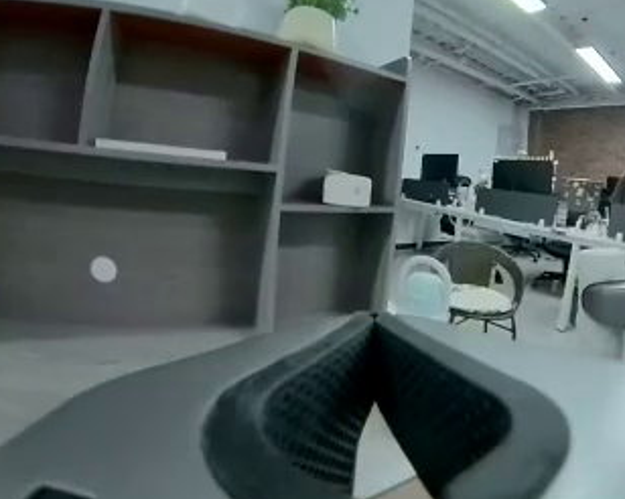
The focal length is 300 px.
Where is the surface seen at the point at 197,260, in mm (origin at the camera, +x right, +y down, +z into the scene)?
(-222, 26, 601)

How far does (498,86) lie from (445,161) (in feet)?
6.11

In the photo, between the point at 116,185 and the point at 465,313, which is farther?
the point at 465,313

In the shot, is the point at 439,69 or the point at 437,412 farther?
the point at 439,69

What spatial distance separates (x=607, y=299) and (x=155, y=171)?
614mm

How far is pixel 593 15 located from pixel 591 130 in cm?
227.2

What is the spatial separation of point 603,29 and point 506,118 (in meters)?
2.22

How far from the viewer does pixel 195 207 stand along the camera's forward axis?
0.57 meters

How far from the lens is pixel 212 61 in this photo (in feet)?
1.60

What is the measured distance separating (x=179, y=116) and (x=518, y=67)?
13.803ft

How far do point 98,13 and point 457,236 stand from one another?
2927mm

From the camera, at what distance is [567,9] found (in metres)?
1.58

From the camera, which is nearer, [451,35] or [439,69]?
[451,35]

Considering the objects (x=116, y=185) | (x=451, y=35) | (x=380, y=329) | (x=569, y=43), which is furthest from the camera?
(x=451, y=35)

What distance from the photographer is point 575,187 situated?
1752 mm

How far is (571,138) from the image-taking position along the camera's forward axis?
342.2 centimetres

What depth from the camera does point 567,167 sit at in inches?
140.94

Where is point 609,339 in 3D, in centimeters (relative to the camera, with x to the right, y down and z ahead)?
(18.1, 7.1, 14.4)

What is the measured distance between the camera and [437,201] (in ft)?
9.59

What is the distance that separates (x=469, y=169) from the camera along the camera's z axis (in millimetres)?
3848

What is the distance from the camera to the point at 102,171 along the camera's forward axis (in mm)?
481

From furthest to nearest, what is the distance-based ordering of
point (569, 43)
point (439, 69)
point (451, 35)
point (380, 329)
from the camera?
point (439, 69) → point (451, 35) → point (569, 43) → point (380, 329)

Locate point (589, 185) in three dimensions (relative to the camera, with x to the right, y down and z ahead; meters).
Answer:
(2.067, -0.363, 1.705)
